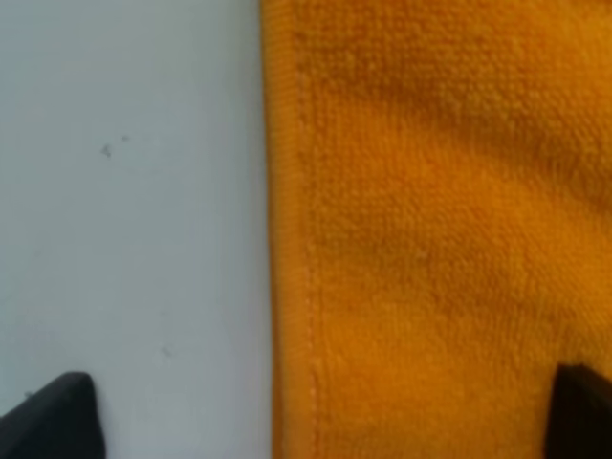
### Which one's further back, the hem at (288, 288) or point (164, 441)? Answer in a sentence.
Of the two, the hem at (288, 288) and point (164, 441), the farther is point (164, 441).

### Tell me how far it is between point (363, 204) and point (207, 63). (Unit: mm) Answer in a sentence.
distance from point (363, 204) to point (207, 63) is roughly 36 mm

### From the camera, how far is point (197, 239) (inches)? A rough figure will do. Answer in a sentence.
The camera is separated from point (197, 239) by 4 in.

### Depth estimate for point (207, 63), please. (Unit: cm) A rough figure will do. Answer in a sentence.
Along the camera's viewing axis, point (207, 63) is 10 cm out.

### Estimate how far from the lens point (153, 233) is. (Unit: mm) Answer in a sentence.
Point (153, 233) is at a depth of 111 mm.

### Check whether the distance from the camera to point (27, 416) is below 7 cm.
no

